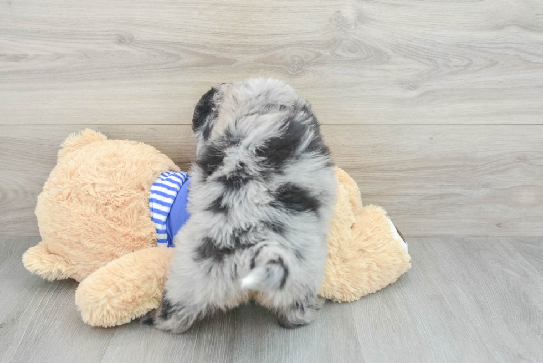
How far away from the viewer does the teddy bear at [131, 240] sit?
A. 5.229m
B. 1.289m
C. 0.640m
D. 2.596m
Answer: C
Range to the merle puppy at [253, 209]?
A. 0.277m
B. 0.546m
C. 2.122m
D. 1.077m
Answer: B
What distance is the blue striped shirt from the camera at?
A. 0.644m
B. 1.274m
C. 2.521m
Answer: A
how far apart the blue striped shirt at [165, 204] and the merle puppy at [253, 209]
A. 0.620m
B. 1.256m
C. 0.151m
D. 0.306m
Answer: C
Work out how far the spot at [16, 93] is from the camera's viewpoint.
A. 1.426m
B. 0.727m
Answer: B
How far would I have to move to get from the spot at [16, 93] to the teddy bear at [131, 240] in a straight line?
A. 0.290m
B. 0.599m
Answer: A
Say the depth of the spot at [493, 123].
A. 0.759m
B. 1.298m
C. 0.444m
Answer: A
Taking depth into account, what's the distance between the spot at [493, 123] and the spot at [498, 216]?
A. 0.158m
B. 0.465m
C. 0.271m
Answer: A
